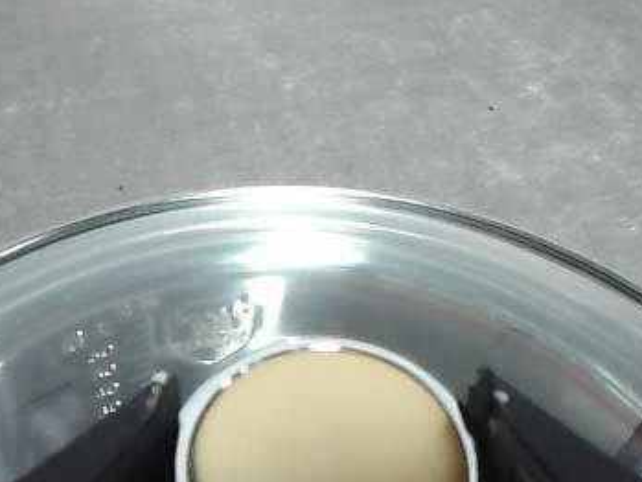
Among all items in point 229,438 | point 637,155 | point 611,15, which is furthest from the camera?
point 611,15

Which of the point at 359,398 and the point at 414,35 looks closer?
the point at 359,398

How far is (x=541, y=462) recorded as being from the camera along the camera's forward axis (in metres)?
0.097

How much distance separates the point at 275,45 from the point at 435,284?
342mm

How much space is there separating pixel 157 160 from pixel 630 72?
310 mm

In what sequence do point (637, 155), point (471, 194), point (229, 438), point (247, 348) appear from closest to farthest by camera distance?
point (229, 438) < point (247, 348) < point (471, 194) < point (637, 155)

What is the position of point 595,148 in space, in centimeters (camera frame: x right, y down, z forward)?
(15.8, -5.4, 48.2)

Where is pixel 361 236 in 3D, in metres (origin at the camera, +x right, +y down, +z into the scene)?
(0.011, -0.001, 0.222)

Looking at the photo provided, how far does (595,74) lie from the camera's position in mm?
536

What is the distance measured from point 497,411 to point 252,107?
15.16 inches

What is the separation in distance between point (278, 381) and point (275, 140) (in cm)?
35.4

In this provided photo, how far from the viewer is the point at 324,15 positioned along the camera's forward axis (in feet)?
1.819

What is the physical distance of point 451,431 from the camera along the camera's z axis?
0.368 ft

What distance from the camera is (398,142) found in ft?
1.543

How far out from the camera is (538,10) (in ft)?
1.923

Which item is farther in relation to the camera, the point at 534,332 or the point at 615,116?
the point at 615,116

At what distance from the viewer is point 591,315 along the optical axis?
0.216 metres

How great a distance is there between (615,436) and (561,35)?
1.368ft

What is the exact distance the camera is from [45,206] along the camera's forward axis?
1.340 ft

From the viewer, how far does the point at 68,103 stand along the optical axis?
0.465 m

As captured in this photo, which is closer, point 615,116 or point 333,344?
point 333,344

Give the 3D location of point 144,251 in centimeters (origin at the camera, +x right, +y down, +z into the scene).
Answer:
(-4.5, 0.3, 21.3)

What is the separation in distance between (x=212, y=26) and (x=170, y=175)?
0.475 ft
